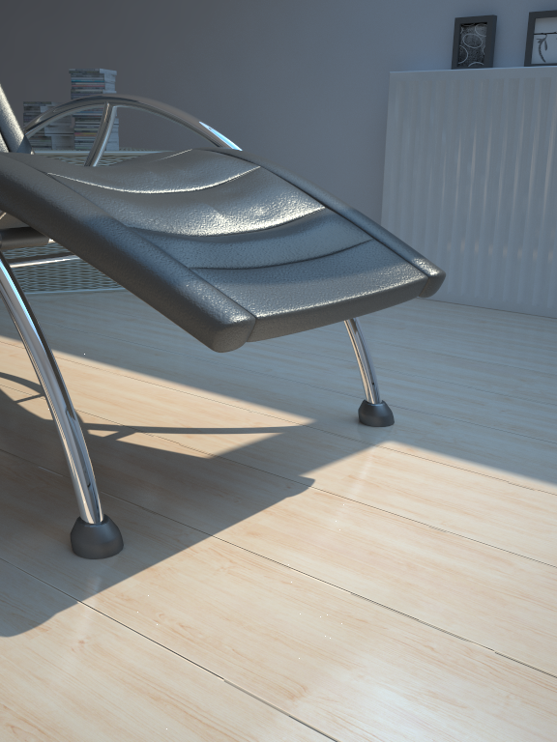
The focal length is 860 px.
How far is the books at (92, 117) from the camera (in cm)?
324.6
